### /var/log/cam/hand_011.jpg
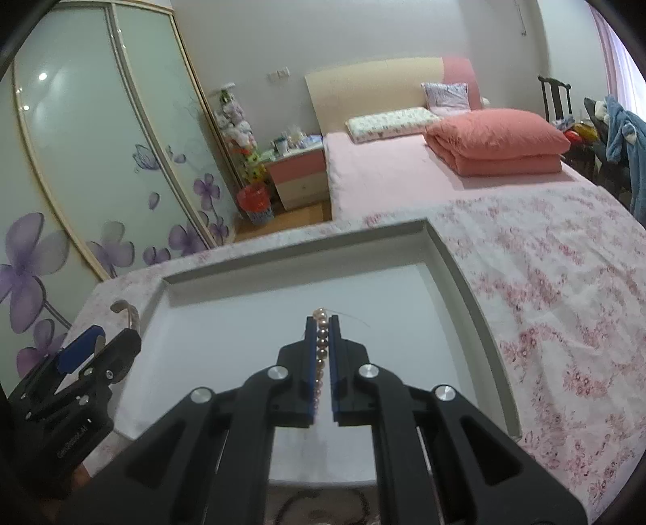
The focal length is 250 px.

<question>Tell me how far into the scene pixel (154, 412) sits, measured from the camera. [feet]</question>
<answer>I'd say 0.6 ft.</answer>
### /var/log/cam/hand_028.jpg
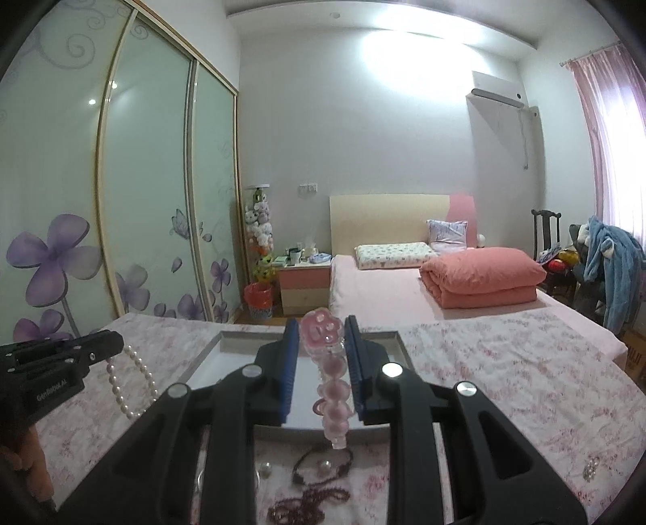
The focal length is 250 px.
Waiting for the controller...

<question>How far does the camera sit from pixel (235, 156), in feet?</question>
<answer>The depth is 7.2 ft.</answer>
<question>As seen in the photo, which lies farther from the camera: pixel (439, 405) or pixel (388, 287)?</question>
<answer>Pixel (388, 287), it's more distant.</answer>
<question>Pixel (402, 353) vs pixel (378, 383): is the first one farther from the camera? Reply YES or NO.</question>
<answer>YES</answer>
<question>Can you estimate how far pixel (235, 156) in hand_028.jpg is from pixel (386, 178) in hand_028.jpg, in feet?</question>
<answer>Straight line: 4.9 ft.</answer>
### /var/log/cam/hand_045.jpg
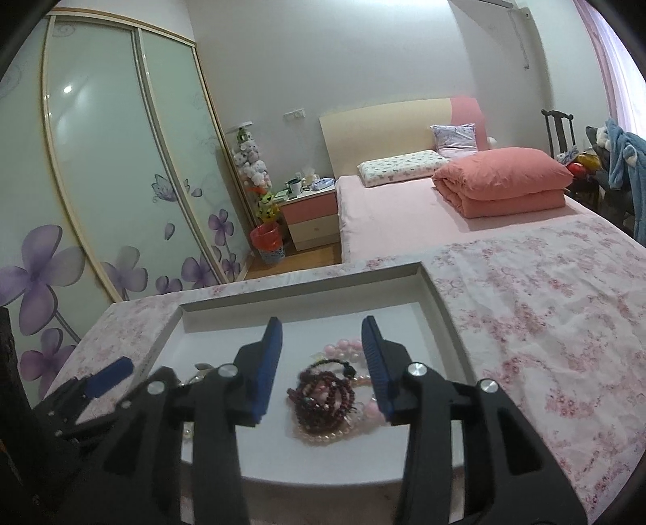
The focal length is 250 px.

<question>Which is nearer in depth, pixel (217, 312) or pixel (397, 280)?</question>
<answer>The closer one is pixel (397, 280).</answer>
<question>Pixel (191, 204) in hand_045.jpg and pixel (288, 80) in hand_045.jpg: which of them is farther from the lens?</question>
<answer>Pixel (288, 80) in hand_045.jpg is more distant.</answer>
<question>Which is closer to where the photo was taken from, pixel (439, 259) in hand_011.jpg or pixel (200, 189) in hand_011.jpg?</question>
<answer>pixel (439, 259) in hand_011.jpg</answer>
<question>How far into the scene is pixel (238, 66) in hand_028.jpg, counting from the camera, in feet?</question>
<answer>6.4 ft or so.</answer>
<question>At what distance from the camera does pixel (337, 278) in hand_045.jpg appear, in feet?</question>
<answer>I'd estimate 0.9 ft.</answer>
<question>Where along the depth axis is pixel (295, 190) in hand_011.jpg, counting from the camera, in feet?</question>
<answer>It's roughly 6.3 ft from the lens.</answer>
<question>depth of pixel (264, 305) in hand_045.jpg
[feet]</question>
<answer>1.0 ft or so.</answer>
